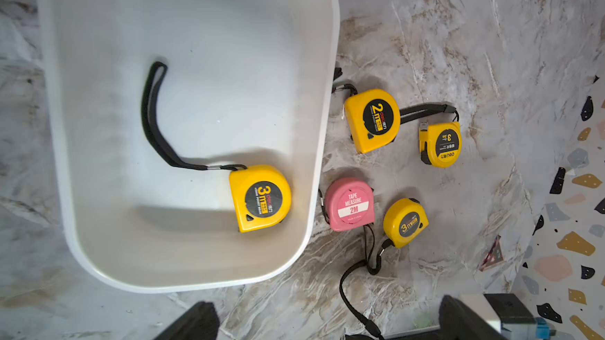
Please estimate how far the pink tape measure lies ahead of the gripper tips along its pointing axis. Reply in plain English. Moving straight along its axis, the tool tip reaches the level of the pink tape measure after 16.9 centimetres.
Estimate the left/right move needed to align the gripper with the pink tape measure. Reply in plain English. I need to move sideways to line up with the pink tape measure, and the move is 2.4 centimetres right.
